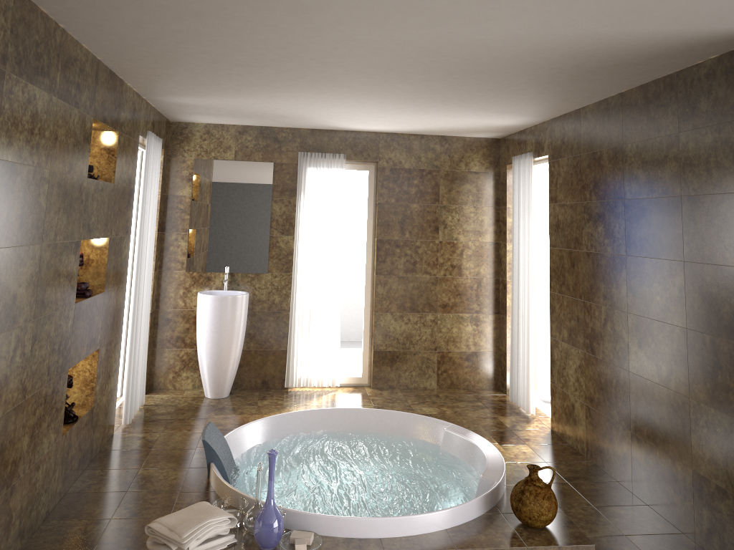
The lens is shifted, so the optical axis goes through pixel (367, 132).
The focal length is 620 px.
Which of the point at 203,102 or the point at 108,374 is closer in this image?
the point at 108,374

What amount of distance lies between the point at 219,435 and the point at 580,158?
10.3 ft

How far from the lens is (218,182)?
6.02 m

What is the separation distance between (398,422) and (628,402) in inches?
62.9

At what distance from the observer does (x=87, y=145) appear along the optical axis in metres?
3.59

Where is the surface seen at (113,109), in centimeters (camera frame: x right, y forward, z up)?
(-167, 408, 15)

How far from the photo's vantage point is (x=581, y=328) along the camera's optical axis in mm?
4516

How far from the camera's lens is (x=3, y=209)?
8.38 ft

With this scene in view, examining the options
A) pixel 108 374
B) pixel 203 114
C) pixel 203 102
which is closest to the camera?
pixel 108 374

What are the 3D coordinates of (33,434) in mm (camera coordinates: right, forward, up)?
(-1615, 2999, -1462)

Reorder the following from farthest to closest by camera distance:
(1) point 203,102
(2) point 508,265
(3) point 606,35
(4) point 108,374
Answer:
(2) point 508,265
(1) point 203,102
(4) point 108,374
(3) point 606,35

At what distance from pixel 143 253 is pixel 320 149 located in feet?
6.52

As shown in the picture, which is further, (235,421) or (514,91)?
(235,421)

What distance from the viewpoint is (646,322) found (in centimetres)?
372

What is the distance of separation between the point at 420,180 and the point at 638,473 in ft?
10.5

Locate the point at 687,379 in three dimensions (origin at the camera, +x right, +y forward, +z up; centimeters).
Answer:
(172, 332, -132)

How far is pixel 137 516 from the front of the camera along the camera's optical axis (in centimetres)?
328

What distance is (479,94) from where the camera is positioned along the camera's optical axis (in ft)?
14.3

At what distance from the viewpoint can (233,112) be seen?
5446 mm

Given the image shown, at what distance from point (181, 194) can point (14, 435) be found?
10.8ft

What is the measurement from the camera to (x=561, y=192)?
16.3 feet

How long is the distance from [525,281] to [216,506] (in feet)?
11.0

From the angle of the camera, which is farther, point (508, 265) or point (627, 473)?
point (508, 265)
